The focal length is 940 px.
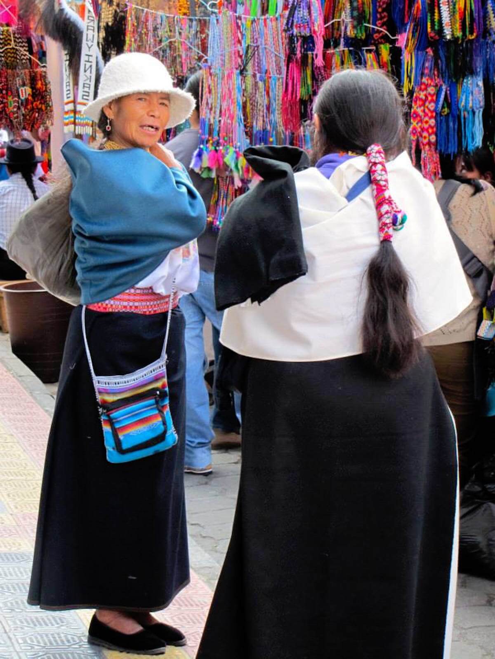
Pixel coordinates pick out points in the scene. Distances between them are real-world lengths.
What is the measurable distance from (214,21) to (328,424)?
144 inches

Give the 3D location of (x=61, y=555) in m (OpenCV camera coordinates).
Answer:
(-0.56, 0.68, 2.83)

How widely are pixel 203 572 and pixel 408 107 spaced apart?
245 centimetres

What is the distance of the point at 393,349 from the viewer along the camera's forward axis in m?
2.24

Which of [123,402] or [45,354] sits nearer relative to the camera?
[123,402]

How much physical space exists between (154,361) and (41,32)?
3537mm

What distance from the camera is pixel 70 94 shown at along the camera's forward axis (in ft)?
18.6

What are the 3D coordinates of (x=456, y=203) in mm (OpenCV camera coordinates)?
(897, -542, 4016)

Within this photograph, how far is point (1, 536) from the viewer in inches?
152

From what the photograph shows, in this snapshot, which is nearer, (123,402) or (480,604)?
(123,402)

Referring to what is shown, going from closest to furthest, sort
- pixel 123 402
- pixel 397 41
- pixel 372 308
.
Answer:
pixel 372 308 < pixel 123 402 < pixel 397 41

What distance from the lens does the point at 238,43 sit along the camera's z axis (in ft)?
17.3

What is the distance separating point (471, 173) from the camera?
14.4 feet

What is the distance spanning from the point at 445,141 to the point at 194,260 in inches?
80.0

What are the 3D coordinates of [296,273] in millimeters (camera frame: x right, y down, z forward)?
(113, -131, 2174)

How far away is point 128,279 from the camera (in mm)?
2717

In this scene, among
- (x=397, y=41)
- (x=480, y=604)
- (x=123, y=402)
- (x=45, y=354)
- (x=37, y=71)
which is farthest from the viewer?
(x=37, y=71)

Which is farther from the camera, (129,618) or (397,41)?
(397,41)

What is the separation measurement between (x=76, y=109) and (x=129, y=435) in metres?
3.08

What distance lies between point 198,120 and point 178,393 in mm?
2680

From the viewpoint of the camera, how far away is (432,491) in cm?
246

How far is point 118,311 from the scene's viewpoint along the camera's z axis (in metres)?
2.78

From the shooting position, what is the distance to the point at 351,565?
2.36 m
